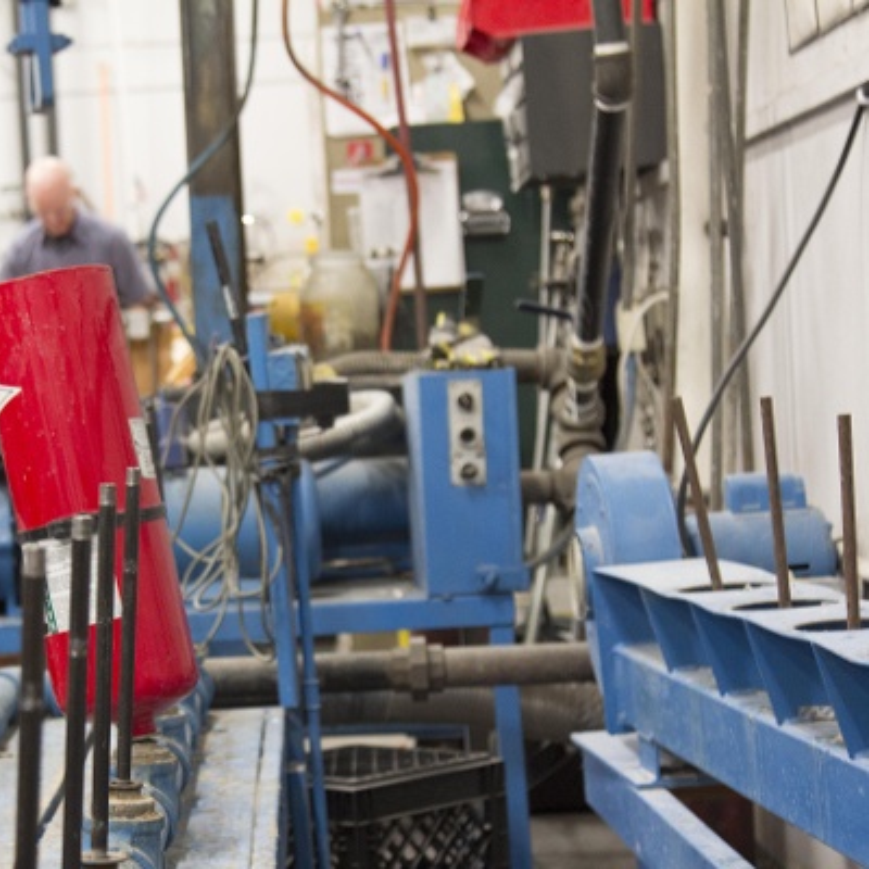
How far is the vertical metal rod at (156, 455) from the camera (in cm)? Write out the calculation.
Opposite edges: (151, 398), (163, 501)
Actual size ≈ 15.5 cm
Size in pixels = √((163 − 151)² + (501 − 398)²) = 104 px
Focal length ≈ 1810 px
Depth = focal length × actual size / size in pixels = 1810 × 15.5 / 104 = 269.8 cm
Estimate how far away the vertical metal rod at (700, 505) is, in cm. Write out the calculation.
Opposite edges: (673, 397), (718, 589)
Actual size ≈ 27.7 cm
Size in pixels = √((718 − 673)² + (589 − 397)²) = 197 px
Depth = focal length × actual size / size in pixels = 1810 × 27.7 / 197 = 254.5 cm
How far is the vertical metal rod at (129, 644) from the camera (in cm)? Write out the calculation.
Opposite edges: (133, 468), (123, 781)
Actual size ≈ 37.0 cm
Size in pixels = √((133 − 123)² + (781 − 468)²) = 313 px
Depth = focal length × actual size / size in pixels = 1810 × 37.0 / 313 = 214.0 cm
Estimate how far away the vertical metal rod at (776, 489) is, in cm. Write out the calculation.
Opposite edges: (766, 396), (786, 608)
Actual size ≈ 26.9 cm
Size in pixels = √((786 − 766)² + (608 − 396)²) = 213 px
Depth = focal length × actual size / size in pixels = 1810 × 26.9 / 213 = 228.6 cm
